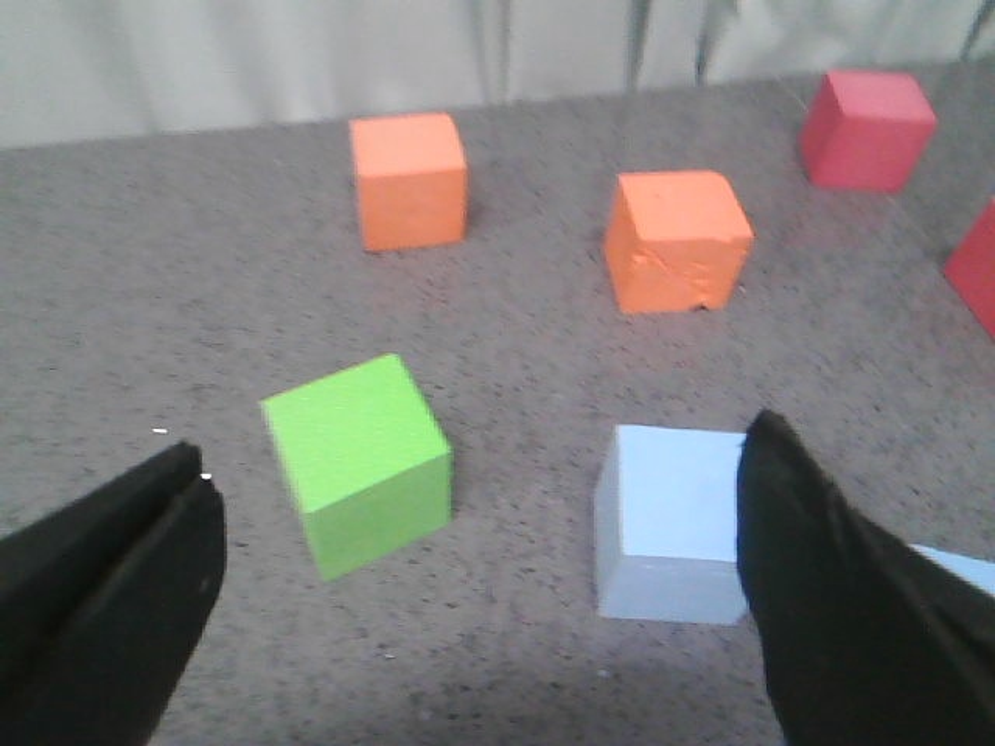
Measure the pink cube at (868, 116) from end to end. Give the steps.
Actual span ≈ 7.9 cm
Edges: (864, 189), (872, 72)
Span in pixels = sqrt((872 - 864)^2 + (189 - 72)^2) = 117 px
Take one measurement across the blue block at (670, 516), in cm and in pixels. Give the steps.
Actual span ≈ 8.1 cm
Edges: (670, 429), (670, 620)
Span in pixels = 620 - 429 = 191 px
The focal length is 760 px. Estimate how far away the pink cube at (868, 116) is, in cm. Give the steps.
Depth = focal length * actual span / span in pixels = 760 * 7.9 / 117 = 51.3 cm
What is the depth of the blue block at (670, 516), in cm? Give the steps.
Depth = focal length * actual span / span in pixels = 760 * 8.1 / 191 = 32.2 cm
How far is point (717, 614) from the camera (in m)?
0.321
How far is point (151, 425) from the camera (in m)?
0.385
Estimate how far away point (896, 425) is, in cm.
40.2
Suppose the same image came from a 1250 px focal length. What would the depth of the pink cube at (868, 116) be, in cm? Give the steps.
Depth = focal length * actual span / span in pixels = 1250 * 7.9 / 117 = 84.4 cm
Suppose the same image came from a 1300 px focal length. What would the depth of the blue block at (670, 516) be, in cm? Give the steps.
Depth = focal length * actual span / span in pixels = 1300 * 8.1 / 191 = 55.1 cm
